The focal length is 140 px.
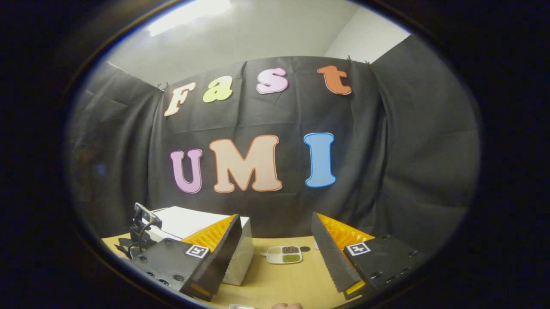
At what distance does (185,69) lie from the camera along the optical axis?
2.925 ft

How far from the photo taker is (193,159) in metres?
0.722

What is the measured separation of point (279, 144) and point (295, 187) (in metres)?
0.259

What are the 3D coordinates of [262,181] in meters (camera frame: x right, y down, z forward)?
(-0.068, 0.141, 0.686)

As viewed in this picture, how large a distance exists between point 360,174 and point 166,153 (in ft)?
4.155

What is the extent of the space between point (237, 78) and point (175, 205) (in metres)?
1.102

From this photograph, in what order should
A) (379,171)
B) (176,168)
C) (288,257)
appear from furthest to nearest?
(176,168) > (379,171) > (288,257)

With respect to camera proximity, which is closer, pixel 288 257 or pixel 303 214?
pixel 288 257

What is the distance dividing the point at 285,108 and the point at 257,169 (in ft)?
1.310

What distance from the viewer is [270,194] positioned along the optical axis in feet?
2.235

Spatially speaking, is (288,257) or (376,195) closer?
(288,257)

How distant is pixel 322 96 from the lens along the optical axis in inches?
27.16

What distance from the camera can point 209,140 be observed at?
2.383 ft

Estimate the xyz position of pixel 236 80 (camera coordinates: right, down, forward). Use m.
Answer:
(-0.263, -0.589, 0.761)

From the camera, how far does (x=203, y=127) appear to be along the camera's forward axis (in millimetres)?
741

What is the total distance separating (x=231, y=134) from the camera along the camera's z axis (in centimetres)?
72.1

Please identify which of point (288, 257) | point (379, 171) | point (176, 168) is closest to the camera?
point (288, 257)

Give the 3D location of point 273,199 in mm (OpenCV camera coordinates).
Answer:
(-14, 245, 679)

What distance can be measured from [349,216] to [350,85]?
0.927 meters

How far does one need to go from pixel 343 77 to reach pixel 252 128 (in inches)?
28.30

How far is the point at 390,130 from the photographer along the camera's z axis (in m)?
0.575

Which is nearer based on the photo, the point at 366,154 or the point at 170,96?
the point at 366,154

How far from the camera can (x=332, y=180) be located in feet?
2.177
